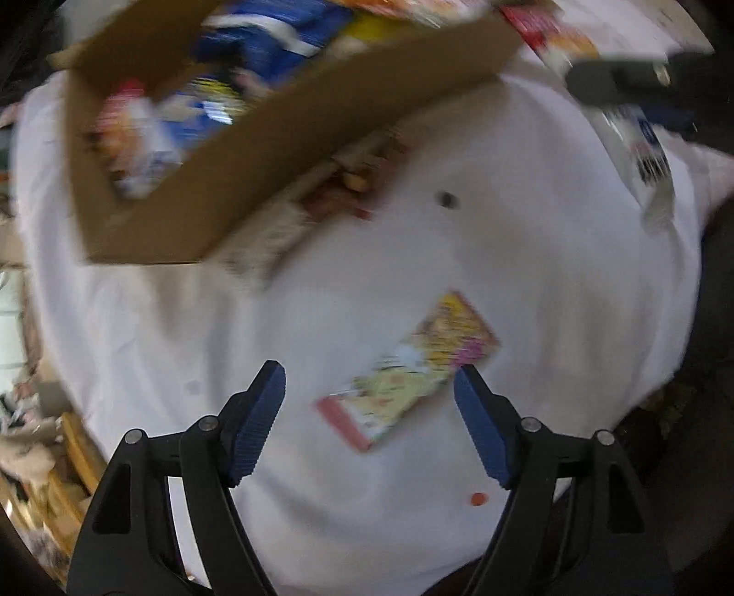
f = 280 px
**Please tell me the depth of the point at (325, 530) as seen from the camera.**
roughly 129 millimetres

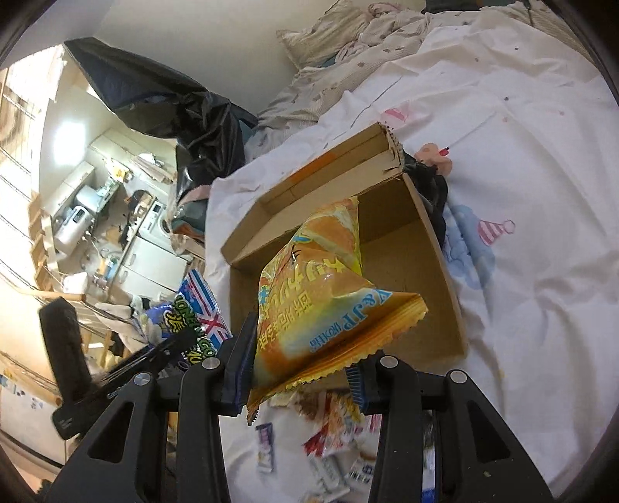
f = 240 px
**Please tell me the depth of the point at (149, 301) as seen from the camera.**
roughly 2119 millimetres

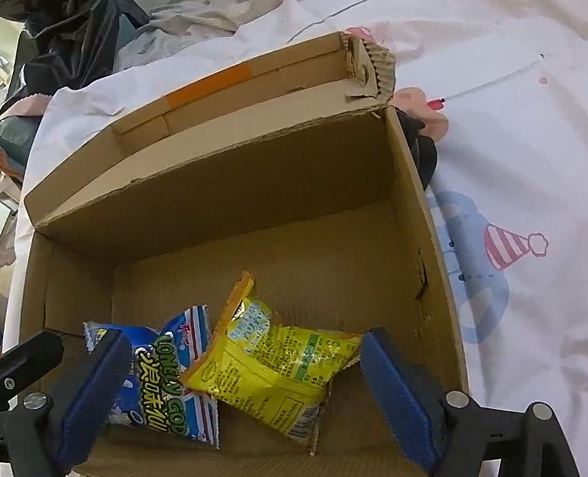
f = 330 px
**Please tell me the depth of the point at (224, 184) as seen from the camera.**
roughly 202 millimetres

